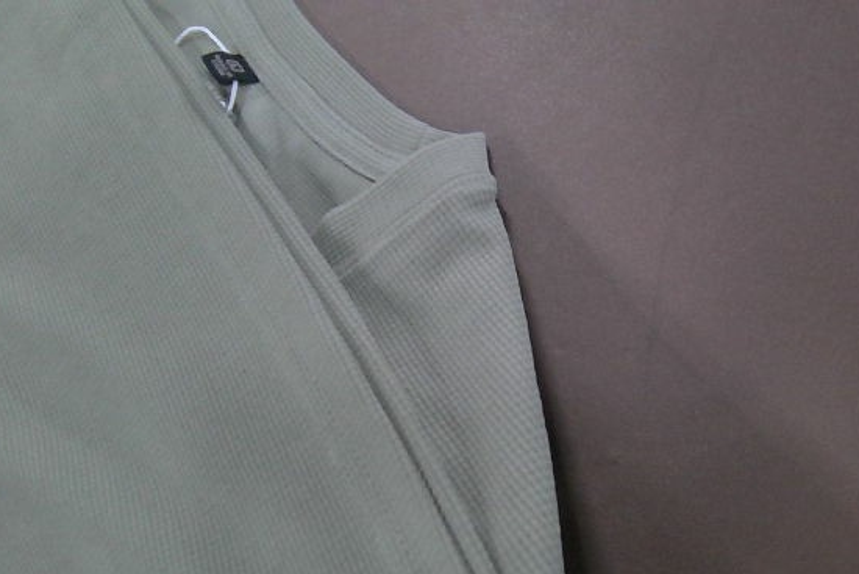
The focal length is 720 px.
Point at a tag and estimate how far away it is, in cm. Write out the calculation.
Location: (227, 66)
Endpoints: (208, 68), (252, 68)
Apparent size = 252 - 208 = 44 px
Actual size: about 1.6 cm
Depth = focal length * actual size / apparent size = 720 * 1.6 / 44 = 26.2 cm
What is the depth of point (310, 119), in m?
0.24
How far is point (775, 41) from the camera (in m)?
0.21
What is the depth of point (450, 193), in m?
0.22
